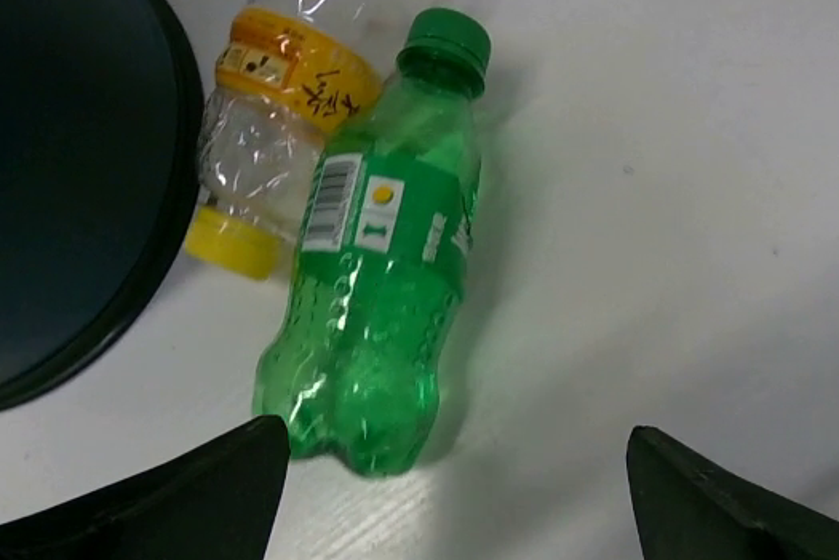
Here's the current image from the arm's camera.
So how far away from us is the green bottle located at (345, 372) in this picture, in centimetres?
It's roughly 19.4 centimetres from the lens.
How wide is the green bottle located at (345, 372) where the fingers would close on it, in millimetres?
53 millimetres wide.
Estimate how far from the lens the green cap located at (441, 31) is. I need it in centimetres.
About 21.3 centimetres from the camera.
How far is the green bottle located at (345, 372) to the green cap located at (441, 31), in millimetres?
About 121 millimetres, straight-line.
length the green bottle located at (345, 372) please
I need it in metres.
I'd put the green bottle located at (345, 372) at 0.154 metres.
